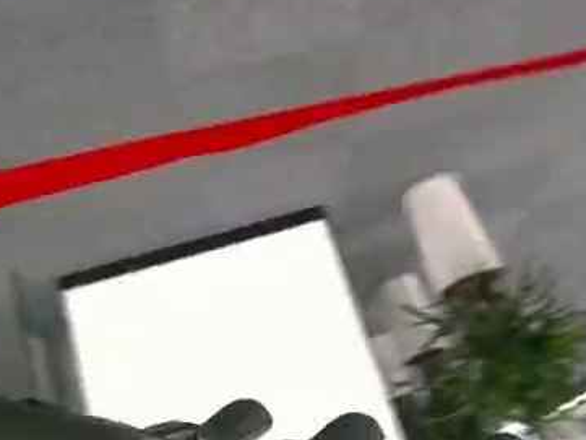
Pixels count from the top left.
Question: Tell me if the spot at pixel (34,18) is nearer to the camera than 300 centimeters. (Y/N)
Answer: Y.

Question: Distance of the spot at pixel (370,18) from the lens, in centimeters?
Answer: About 199.5 centimeters.

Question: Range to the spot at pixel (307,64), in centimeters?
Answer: About 207.0 centimeters.

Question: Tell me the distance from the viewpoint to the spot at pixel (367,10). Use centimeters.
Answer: About 195.6 centimeters.

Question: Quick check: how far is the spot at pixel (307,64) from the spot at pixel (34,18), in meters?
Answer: About 0.768 meters.

